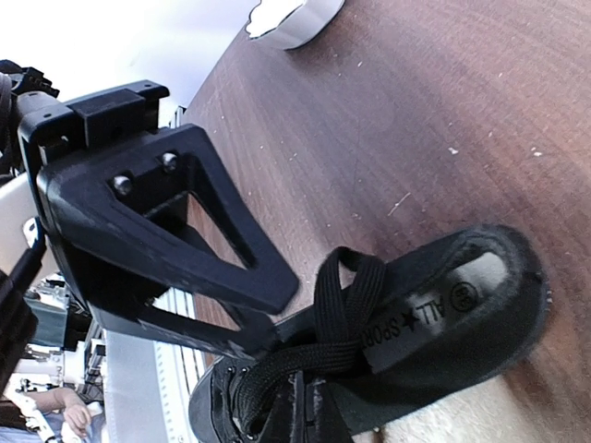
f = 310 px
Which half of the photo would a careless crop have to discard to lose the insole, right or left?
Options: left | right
right
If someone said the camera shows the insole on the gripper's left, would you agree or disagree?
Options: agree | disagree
disagree
